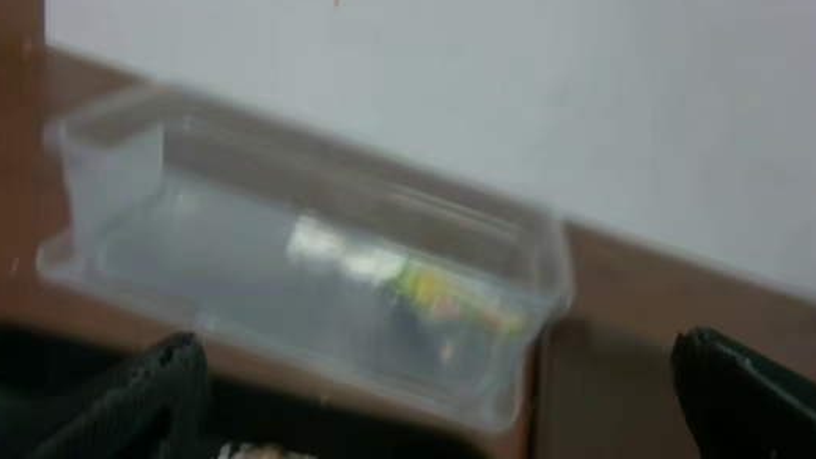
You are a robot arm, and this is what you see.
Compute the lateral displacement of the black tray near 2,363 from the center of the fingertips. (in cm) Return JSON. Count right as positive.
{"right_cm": -21.4}
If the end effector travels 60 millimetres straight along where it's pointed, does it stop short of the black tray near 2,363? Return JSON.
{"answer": true}
